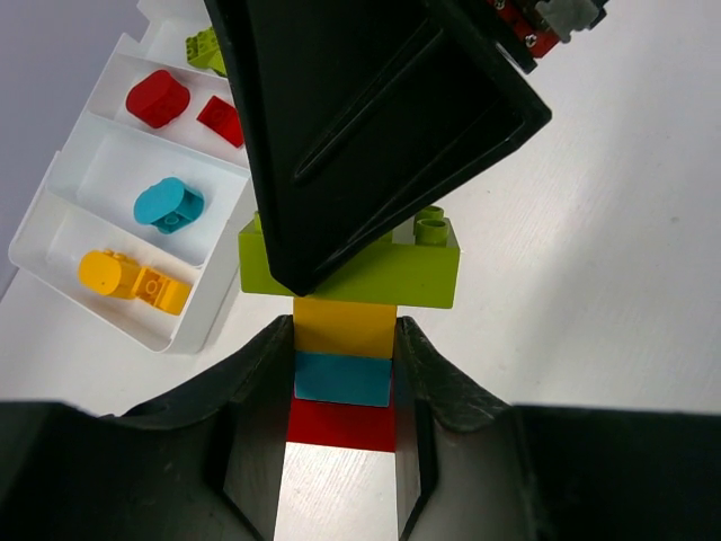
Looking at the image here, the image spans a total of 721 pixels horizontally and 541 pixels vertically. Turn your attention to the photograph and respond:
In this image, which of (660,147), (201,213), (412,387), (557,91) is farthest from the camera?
(201,213)

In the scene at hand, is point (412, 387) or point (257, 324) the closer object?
point (412, 387)

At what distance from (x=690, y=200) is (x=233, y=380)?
34.5 centimetres

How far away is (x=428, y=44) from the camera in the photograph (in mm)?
82

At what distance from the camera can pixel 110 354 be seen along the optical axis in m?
0.46

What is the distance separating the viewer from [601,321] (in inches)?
12.16

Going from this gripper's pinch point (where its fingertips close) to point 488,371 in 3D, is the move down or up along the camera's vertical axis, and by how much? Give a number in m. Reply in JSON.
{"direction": "down", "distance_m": 0.053}

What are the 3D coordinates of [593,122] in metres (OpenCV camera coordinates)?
(0.184, -0.120, 0.338)

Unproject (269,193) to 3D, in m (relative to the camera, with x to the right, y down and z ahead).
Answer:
(-0.021, -0.020, 0.107)

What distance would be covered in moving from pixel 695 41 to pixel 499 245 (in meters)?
0.21

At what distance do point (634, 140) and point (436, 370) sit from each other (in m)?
0.32

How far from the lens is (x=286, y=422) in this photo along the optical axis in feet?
0.42

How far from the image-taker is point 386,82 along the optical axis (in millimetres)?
86

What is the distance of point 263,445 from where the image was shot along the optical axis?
0.320 ft

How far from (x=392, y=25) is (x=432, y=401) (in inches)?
2.74

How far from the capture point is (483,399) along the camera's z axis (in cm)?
8.1

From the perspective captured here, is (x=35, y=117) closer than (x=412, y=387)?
No

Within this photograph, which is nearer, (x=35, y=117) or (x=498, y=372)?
(x=498, y=372)

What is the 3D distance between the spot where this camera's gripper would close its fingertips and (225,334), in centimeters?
29.2

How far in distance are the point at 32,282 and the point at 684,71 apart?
0.69 m

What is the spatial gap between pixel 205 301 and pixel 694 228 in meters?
0.39

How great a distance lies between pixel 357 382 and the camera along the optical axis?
140 mm

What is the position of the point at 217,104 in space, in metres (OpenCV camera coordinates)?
(-0.140, -0.176, 0.445)

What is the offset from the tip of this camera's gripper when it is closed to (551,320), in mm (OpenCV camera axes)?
(148, 15, 171)

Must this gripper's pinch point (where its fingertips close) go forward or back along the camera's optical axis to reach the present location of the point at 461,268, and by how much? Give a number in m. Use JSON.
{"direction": "forward", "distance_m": 0.202}

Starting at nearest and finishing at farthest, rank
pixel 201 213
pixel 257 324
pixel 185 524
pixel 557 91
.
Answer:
pixel 185 524 < pixel 557 91 < pixel 257 324 < pixel 201 213

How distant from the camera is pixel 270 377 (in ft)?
0.34
